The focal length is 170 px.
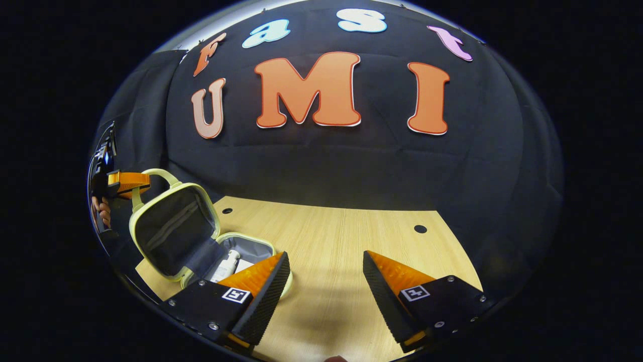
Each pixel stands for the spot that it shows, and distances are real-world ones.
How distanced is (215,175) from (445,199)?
3.676 feet

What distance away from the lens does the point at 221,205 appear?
0.716m

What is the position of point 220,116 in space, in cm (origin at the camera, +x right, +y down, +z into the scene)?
(-44.8, -33.9, 52.8)

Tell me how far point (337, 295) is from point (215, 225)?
0.428m

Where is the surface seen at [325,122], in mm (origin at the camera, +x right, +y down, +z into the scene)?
(5, -233, 489)

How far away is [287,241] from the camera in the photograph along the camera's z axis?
1.692 ft

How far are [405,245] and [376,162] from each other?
345 millimetres

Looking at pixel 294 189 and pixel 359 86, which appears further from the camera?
pixel 294 189

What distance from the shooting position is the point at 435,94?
35.2 cm

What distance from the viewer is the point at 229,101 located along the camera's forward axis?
0.488 meters

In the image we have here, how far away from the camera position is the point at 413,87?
0.363 m

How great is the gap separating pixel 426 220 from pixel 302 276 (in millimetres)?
552

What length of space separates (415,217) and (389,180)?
23.8cm

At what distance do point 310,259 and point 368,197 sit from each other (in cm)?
35.1

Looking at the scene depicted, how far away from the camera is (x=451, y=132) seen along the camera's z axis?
1.344ft

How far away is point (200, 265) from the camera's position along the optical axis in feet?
0.950

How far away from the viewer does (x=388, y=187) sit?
588 mm

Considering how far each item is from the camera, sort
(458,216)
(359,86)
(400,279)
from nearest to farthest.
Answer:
(400,279), (359,86), (458,216)

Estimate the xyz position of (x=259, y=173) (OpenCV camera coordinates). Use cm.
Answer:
(-27.6, -6.1, 65.6)

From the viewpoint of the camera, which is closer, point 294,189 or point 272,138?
point 272,138

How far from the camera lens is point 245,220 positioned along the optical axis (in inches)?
24.12

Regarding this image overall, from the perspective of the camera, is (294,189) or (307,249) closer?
(307,249)

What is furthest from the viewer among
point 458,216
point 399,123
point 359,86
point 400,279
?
point 458,216
